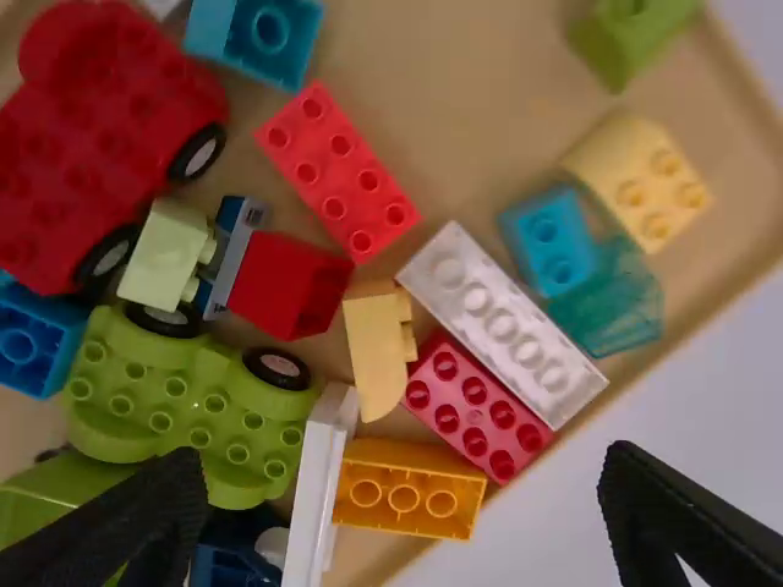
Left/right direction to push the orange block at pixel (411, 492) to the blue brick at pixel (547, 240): right.
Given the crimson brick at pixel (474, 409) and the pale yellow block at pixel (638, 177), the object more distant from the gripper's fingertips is the pale yellow block.
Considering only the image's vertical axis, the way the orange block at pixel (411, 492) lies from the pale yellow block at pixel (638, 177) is down.
